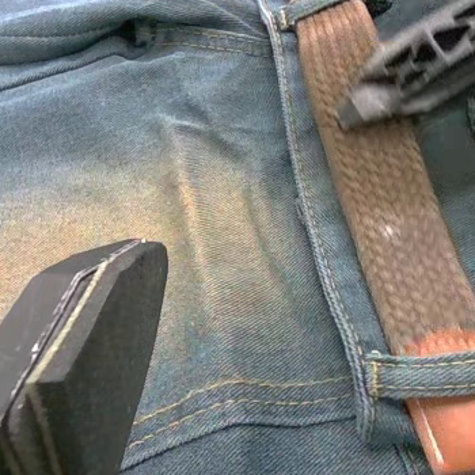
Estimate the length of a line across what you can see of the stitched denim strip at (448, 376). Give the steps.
True span: about 1.1 cm
Edges: (447, 354), (450, 395)
Span in pixels = sqrt((450 - 447)^2 + (395 - 354)^2) = 41 px
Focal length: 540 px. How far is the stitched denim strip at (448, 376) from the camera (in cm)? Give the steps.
Distance from the camera = focal length * true span / span in pixels = 540 * 1.1 / 41 = 14.5 cm
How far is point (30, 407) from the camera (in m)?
0.058
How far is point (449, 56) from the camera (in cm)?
16.5
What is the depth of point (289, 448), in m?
0.149
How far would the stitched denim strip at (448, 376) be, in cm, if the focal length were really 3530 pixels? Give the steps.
Distance from the camera = focal length * true span / span in pixels = 3530 * 1.1 / 41 = 94.7 cm
